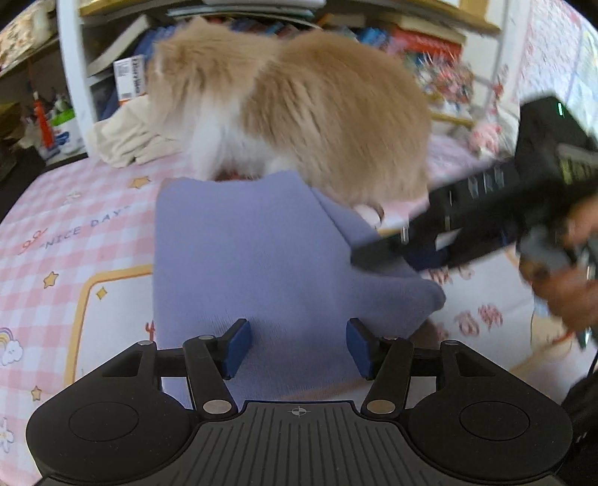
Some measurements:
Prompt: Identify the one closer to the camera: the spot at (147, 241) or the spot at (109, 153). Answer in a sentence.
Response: The spot at (147, 241) is nearer the lens.

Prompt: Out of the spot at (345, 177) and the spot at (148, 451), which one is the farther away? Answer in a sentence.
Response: The spot at (345, 177) is farther.

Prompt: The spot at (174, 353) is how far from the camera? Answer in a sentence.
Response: That's 8.9 centimetres.

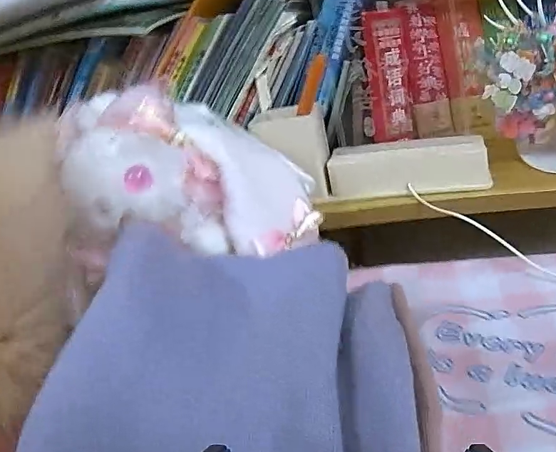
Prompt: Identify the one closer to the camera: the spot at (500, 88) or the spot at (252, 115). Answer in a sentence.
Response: The spot at (500, 88) is nearer the lens.

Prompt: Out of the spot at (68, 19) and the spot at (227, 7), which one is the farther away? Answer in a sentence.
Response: The spot at (227, 7) is farther.

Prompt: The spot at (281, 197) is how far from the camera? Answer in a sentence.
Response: That's 36.1 centimetres.

